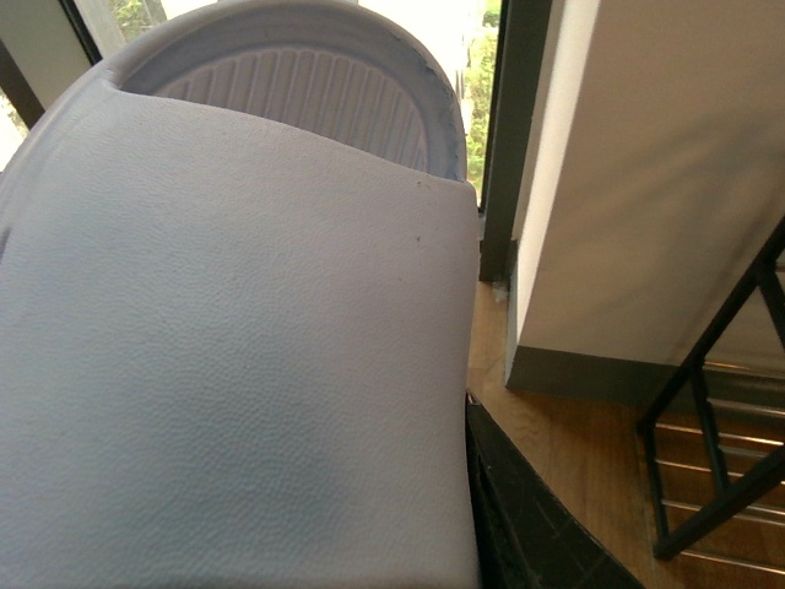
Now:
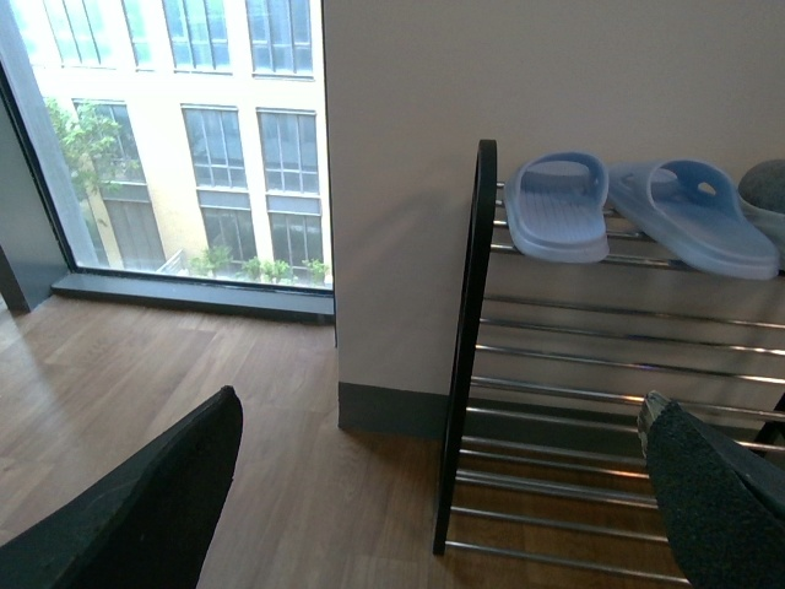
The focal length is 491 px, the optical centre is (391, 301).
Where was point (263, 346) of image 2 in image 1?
hidden
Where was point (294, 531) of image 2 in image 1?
hidden
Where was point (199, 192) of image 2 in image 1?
hidden
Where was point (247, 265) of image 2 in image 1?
hidden
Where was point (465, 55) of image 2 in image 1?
out of view
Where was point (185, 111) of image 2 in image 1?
out of view
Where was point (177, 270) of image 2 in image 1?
hidden
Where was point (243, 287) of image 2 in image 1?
hidden
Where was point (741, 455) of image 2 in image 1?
on the gripper
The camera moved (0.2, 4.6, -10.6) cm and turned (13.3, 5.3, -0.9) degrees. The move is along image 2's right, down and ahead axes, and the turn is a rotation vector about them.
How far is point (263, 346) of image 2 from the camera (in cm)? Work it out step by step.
In image 1: hidden, so can't triangulate
Estimated depth ≈ 112.6 cm
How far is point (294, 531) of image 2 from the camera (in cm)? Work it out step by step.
In image 1: hidden, so can't triangulate
Estimated depth ≈ 74.3 cm
